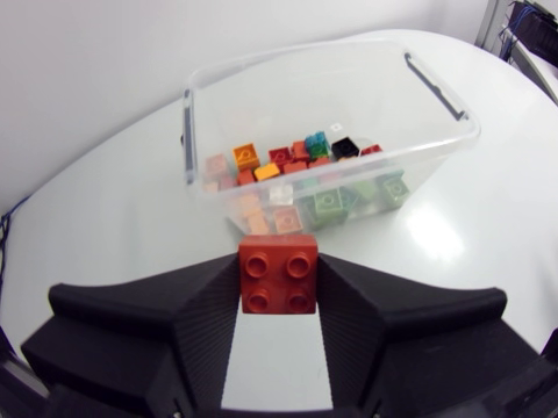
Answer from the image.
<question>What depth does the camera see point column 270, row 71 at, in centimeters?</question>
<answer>Roughly 27.9 cm from the viewpoint.</answer>
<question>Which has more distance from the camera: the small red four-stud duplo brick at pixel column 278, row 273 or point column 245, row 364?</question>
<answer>Point column 245, row 364.</answer>
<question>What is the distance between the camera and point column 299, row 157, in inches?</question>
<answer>14.4 in.</answer>
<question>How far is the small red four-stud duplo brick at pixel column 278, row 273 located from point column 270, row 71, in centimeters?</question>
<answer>roughly 25.9 cm</answer>
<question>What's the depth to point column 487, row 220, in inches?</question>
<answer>Point column 487, row 220 sits about 13.0 in away.</answer>
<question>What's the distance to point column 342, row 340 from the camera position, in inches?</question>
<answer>2.6 in or so.</answer>
